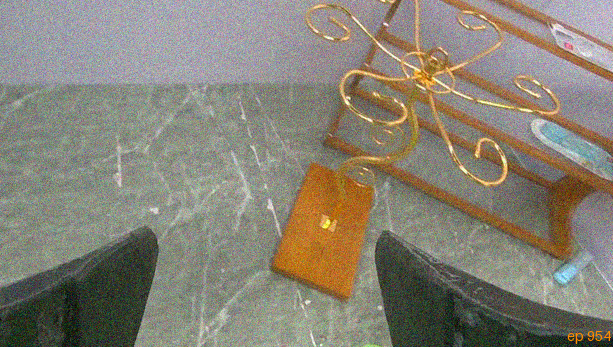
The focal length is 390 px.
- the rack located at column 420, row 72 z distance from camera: 37.8 cm
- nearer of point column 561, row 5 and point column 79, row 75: point column 79, row 75
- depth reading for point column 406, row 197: 71.5 cm
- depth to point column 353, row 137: 76.5 cm
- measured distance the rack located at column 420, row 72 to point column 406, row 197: 37.2 cm
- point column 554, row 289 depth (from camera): 69.3 cm
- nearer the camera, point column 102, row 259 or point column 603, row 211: point column 102, row 259
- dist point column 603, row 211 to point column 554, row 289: 22.0 cm
